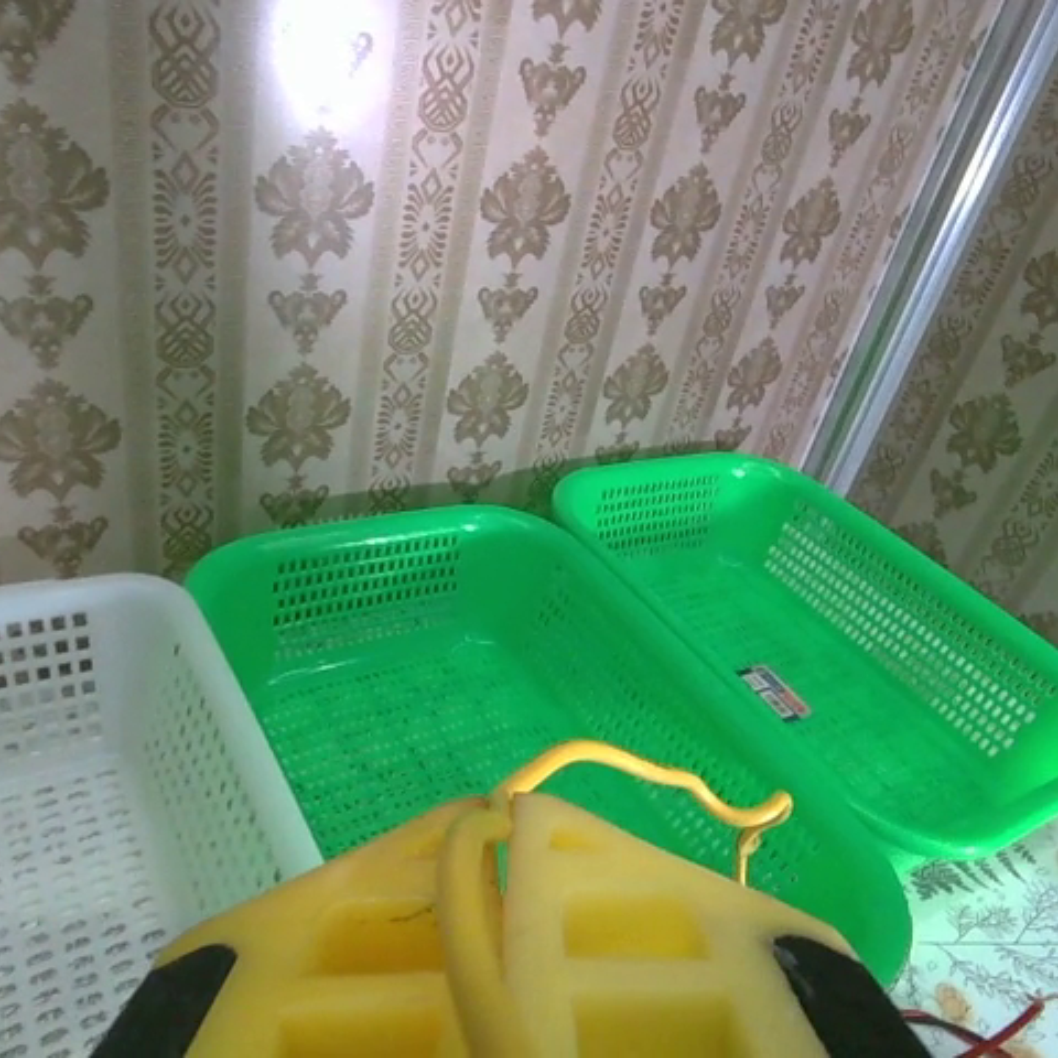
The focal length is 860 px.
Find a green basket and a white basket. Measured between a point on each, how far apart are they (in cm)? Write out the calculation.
Green basket: pixel (957, 728), depth ≈ 62.9 cm
White basket: pixel (27, 776), depth ≈ 46.1 cm
Gap across the image ≈ 59.6 cm
Depth gap = 62.9 - 46.1 = 16.8 cm
Total distance = sqrt(gap across the image^2 + depth gap^2) = sqrt(59.6^2 + 16.8^2) = 61.9 cm
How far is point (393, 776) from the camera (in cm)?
51.3
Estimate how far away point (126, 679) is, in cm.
46.6
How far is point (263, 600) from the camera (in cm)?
53.3
